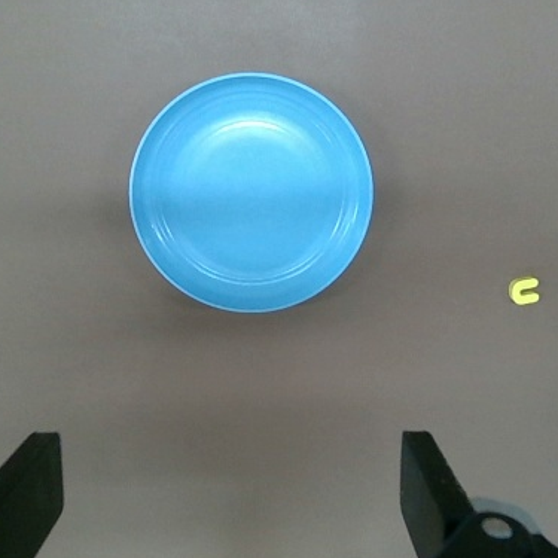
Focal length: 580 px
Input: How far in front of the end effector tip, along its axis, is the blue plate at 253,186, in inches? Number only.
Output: 12.7
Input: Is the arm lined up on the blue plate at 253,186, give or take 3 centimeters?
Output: No.
